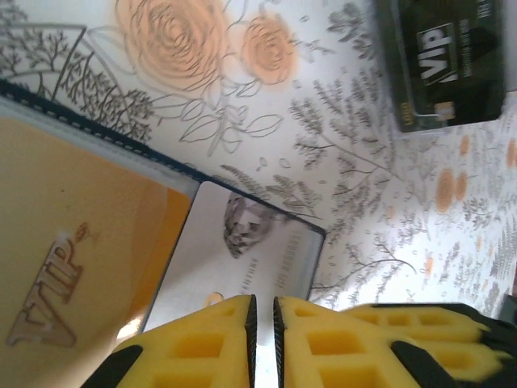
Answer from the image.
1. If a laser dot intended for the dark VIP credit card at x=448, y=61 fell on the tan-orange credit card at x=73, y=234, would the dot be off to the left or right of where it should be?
Left
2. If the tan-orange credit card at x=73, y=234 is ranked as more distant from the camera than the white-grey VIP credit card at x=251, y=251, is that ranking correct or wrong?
Wrong
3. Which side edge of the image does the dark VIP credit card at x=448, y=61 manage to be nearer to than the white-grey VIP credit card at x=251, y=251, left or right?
Right
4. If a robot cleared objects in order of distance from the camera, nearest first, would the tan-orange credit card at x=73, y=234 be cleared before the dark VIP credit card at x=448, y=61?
Yes
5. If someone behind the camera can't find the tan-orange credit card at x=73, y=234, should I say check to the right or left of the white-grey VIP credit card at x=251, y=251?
Left
